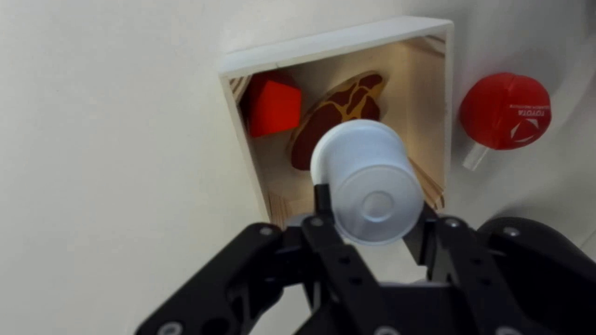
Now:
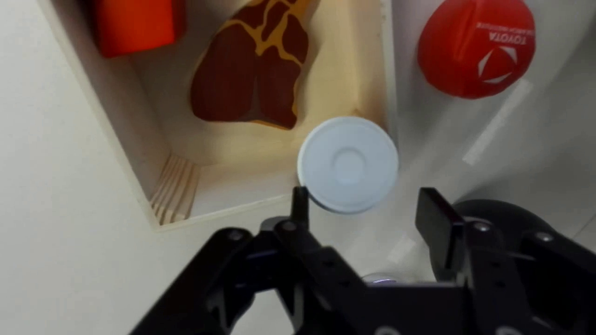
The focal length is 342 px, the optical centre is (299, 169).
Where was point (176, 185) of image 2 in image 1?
[281, 220]
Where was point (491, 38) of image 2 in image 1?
[520, 114]
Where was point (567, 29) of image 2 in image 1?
[576, 89]
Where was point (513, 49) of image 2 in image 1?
[535, 120]
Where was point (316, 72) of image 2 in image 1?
hidden
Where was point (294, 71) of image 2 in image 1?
hidden
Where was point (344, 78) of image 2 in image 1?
[403, 134]
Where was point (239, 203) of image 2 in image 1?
hidden
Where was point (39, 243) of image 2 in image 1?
[165, 263]
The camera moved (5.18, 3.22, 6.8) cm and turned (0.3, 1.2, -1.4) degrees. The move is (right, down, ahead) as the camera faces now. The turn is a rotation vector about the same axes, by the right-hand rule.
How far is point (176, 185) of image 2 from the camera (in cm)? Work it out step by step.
Same point in image 1: (281, 220)
Lens distortion: small
Corrected for the turn = (281, 220) rotated by (-0.3, -1.2, 1.4) degrees = (273, 221)
Disparity in x = 273 - 176 = 97 px
Pixels from centre = 273 - 299 = -26 px
Depth = (focal length * move right - pixels from centre * move ahead) / disparity = (342 * 5.18 - (-26) * 6.8) / 97 = (1771.56 - (-176.8)) / 97 = 1948.36 / 97 = 20.1 cm
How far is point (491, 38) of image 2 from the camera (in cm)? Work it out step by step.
Same point in image 1: (520, 114)
Lens distortion: small
Corrected for the turn = (520, 114) rotated by (-0.3, -1.2, 1.4) degrees = (511, 122)
Disparity in y = 122 - 38 = 84 px
Pixels from centre = 122 - 169 = -47 px
Depth = (focal length * move down - pixels from centre * move ahead) / disparity = (342 * 3.22 - (-47) * 6.8) / 84 = (1101.24 - (-319.6)) / 84 = 1420.84 / 84 = 16.9 cm
